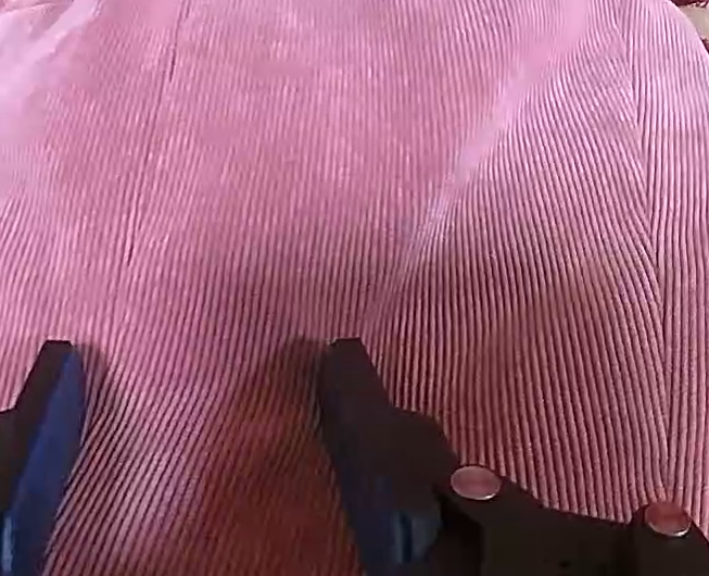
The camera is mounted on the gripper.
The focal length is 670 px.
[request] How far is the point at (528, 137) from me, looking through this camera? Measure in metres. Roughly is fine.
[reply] 0.14
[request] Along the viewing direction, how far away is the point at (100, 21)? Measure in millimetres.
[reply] 160
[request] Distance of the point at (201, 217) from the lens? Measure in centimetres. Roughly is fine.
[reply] 13
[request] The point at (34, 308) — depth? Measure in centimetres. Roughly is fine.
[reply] 12
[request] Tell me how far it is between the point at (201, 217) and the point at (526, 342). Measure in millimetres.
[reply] 69
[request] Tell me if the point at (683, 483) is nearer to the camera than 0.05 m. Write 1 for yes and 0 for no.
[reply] 0
